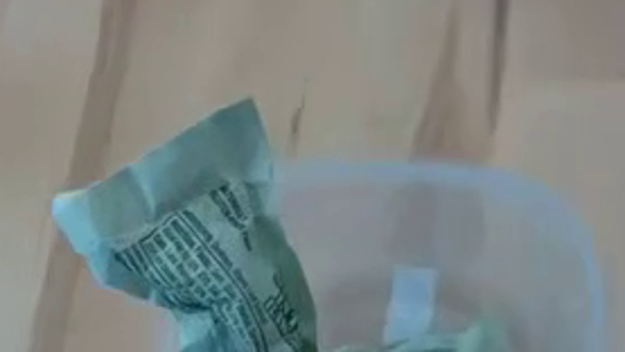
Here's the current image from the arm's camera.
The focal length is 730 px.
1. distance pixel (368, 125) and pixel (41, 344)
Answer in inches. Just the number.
4.6
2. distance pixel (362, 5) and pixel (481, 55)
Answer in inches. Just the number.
1.5
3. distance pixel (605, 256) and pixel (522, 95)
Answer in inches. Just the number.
1.9
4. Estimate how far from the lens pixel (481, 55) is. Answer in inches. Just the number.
8.4
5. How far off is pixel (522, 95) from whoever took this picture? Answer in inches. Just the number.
8.2
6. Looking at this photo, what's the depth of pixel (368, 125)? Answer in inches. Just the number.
8.4
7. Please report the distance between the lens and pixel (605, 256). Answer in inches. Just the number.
7.4
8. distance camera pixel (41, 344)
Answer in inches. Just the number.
8.4
